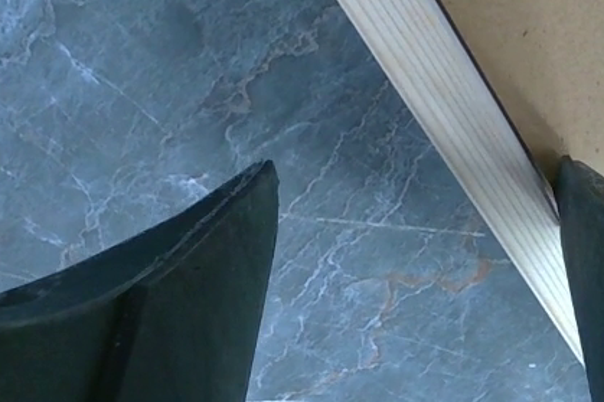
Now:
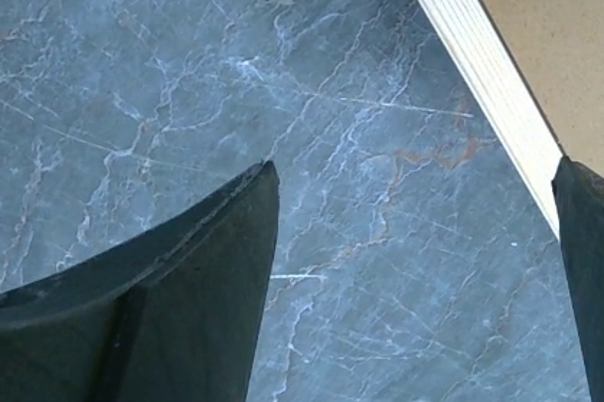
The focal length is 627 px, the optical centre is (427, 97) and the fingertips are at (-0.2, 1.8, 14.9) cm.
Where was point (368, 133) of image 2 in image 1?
[353, 256]
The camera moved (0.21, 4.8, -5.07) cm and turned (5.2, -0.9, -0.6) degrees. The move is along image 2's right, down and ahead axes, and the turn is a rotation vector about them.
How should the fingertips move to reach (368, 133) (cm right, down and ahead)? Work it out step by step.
Same point in image 1: (353, 256)
Lens distortion: small
Without the rotation = (353, 256) rotated by (-5.2, 0.9, 0.6) degrees = (359, 317)
Shift in y = 317 - 133 = 184 px
Pixels from centre = 317 - 97 = 220 px
Depth = (focal length * move down - pixels from centre * move ahead) / shift = (627 * 4.8 - 220 * (-5.07)) / 184 = (3009.6 - (-1115.4)) / 184 = 4125 / 184 = 22.4 cm
Right of the camera = (x - centre x) * depth / focal length = (368 - 427) * 22.4 / 627 = -2.1 cm
Down from the camera = (y - centre y) * depth / focal length = (133 - 97) * 22.4 / 627 = 1.3 cm
From the fingertips = (right, down, depth) - fingertips = (-2.1, 1.3, 22.4) - (-0.2, 1.8, 14.9) = (-1.9, -0.5, 7.5) cm
Between the fingers? no
